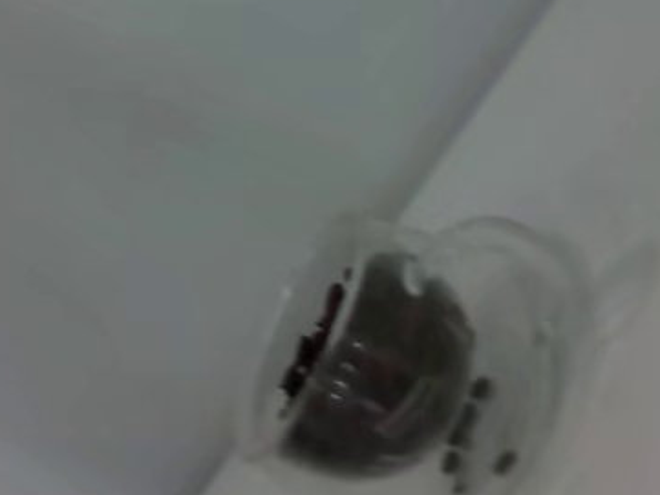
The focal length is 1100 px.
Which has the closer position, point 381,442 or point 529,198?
point 381,442

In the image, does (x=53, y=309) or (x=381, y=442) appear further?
(x=53, y=309)

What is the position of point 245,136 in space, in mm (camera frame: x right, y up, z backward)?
(-44, 59, -581)

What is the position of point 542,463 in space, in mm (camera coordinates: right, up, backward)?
(67, -69, -366)

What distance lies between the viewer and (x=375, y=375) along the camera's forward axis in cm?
35.6

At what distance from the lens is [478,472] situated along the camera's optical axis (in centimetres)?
37.9

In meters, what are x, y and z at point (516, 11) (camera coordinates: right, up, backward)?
(0.091, 0.115, -0.543)

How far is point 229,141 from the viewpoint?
0.58 meters

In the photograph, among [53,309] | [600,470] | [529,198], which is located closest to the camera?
[600,470]

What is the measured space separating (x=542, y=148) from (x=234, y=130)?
6.82 inches

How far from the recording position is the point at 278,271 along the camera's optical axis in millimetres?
626

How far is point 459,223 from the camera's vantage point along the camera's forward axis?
1.693ft

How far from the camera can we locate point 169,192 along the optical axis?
59.9cm

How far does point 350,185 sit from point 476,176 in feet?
0.29

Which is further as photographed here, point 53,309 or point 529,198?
point 53,309

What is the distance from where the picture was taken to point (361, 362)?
35.4cm

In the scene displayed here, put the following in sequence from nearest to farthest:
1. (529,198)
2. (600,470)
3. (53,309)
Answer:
(600,470), (529,198), (53,309)

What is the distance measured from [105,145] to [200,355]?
0.15 m

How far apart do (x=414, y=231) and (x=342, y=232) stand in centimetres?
6.0

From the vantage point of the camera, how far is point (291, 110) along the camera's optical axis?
572 mm

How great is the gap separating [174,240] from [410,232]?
0.14 m

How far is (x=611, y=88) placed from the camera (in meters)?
0.45

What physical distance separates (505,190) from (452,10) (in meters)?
0.11
